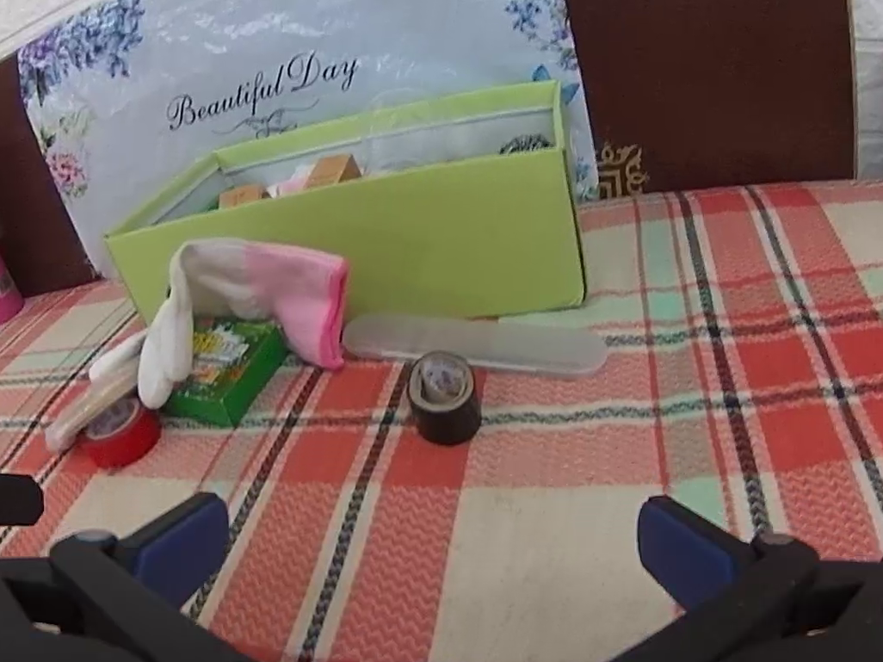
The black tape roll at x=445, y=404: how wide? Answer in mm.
28 mm.
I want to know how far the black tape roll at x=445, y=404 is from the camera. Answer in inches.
10.5 in.
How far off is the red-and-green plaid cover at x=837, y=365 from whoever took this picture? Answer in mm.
246 mm.
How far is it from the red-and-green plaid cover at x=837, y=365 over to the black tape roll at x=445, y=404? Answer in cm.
17.9 cm.
